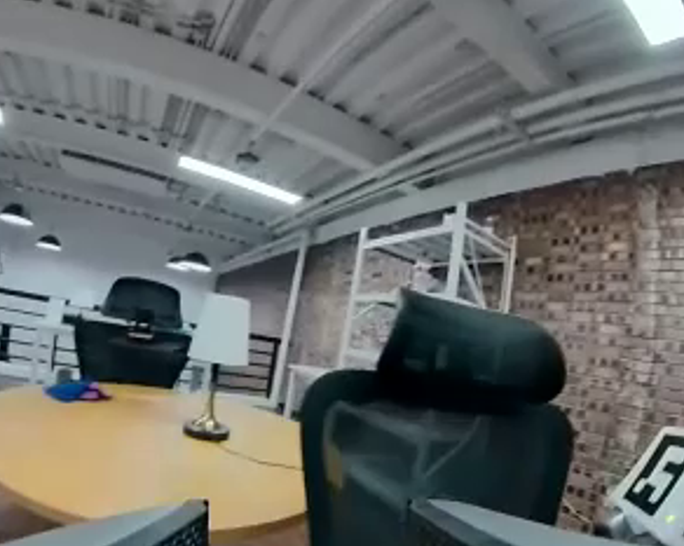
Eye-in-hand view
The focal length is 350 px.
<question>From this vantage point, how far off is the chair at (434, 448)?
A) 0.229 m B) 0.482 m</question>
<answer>B) 0.482 m</answer>
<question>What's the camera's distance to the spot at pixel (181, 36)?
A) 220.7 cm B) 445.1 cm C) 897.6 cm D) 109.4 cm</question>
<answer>A) 220.7 cm</answer>
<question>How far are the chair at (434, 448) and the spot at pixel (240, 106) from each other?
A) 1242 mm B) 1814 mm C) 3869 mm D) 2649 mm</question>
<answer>D) 2649 mm</answer>
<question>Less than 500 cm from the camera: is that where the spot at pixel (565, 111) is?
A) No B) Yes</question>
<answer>B) Yes</answer>
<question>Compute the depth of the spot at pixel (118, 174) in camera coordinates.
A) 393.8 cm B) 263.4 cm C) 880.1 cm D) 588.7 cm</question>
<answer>A) 393.8 cm</answer>
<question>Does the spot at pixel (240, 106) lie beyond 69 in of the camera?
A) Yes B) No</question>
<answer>A) Yes</answer>
